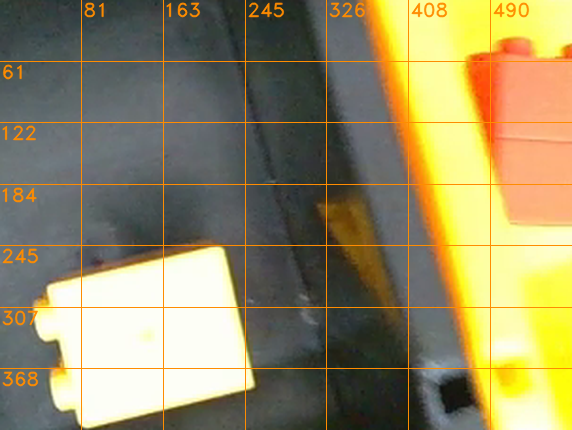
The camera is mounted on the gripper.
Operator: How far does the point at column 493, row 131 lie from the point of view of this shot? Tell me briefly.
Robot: That's 6.8 in.
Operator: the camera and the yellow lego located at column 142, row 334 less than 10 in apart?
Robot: yes
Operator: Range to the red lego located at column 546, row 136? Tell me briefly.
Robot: Estimated at 6.9 in.
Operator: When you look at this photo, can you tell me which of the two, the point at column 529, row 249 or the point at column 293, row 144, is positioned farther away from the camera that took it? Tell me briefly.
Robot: That would be the point at column 529, row 249.
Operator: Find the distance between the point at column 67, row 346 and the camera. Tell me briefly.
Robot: Depth: 6.0 in.
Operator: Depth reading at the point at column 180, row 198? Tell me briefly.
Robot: Around 7.4 in.
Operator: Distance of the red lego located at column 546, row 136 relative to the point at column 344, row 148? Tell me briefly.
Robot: roughly 2.9 in
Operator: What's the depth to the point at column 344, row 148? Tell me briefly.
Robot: Depth: 4.8 in.
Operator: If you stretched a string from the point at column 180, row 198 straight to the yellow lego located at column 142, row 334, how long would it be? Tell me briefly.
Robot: Approximately 1.7 in.
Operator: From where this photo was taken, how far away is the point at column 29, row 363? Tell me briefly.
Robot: Maybe 7.2 in.
